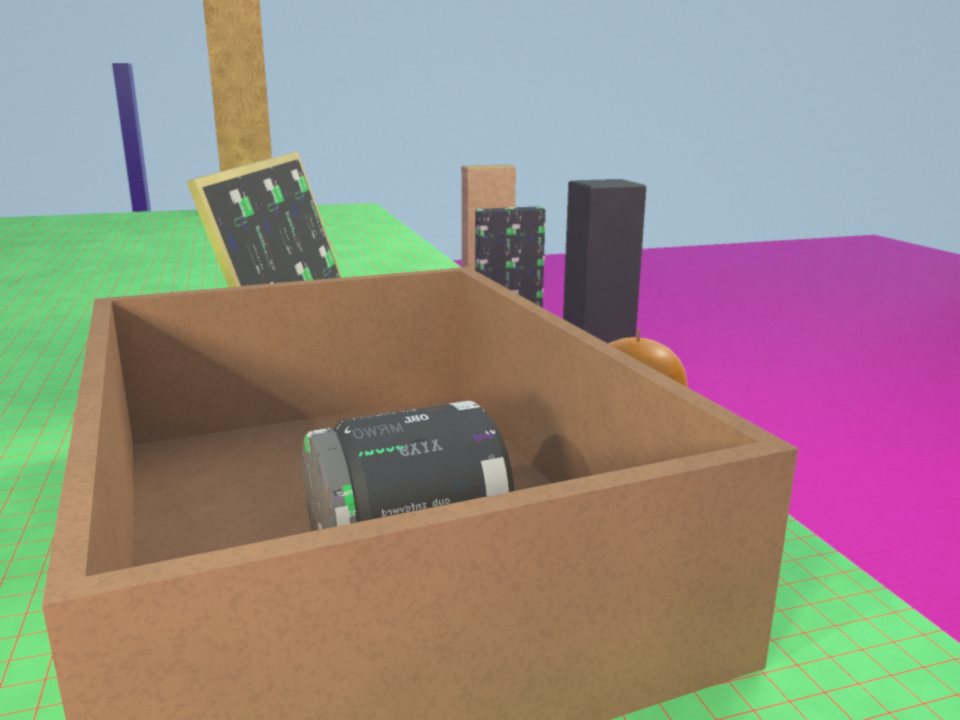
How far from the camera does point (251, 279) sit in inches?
30.41

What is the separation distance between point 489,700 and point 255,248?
1.905ft

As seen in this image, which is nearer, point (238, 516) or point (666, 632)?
point (666, 632)

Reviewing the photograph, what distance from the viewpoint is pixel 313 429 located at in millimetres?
657

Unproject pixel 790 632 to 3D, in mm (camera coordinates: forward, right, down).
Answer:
(420, 164, 144)

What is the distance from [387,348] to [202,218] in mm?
211

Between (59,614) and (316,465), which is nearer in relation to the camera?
(59,614)

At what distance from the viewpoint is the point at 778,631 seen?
0.421m

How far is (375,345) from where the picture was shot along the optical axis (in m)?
0.680

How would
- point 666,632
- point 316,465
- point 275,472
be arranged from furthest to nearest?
point 275,472, point 316,465, point 666,632

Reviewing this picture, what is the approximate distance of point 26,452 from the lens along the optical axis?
0.620 m

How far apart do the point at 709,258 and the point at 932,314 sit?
1.516m

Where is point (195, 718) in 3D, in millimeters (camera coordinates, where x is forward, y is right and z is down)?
(279, -100, 126)

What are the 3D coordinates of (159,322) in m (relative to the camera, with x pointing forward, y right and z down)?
(0.607, -0.244, -0.029)

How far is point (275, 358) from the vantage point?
65.0 centimetres

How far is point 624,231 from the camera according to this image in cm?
180.4

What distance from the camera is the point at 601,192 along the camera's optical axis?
69.16 inches

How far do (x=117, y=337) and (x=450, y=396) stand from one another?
0.280 m

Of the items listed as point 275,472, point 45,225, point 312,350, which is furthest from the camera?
point 45,225

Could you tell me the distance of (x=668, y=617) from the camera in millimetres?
356

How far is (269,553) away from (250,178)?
25.01 inches

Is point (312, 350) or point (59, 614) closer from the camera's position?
point (59, 614)

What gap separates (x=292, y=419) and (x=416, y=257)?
68.8 cm
